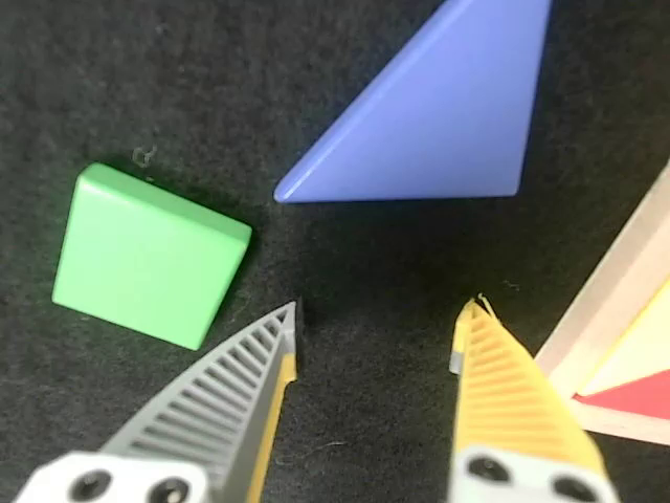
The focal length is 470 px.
For a two-finger grasp, how wide is the green square? In millimetres, please. Leave out the unit.
35
How far from the camera would you say the green square is? In millimetres, please. Leave out the unit.
102
Which lies at a shorter distance from the camera: the tray or the periwinkle triangle?
periwinkle triangle
Can you estimate how far the tray at (618, 304) is from the periwinkle triangle at (440, 116)? In millimetres, please. Leave out the unit.
67
